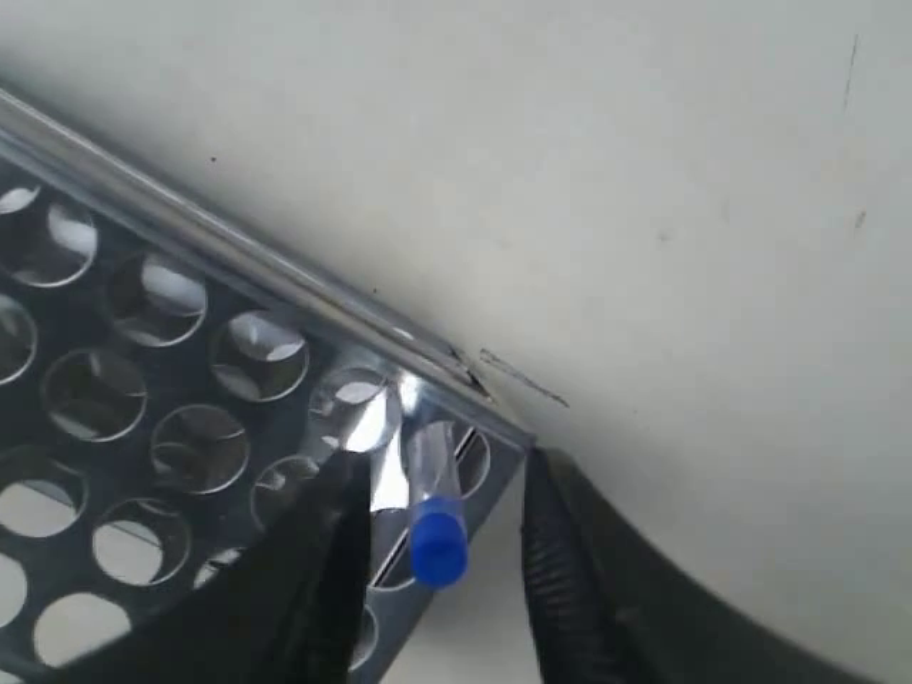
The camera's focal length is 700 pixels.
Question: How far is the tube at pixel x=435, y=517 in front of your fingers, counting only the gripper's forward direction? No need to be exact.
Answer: about 1in

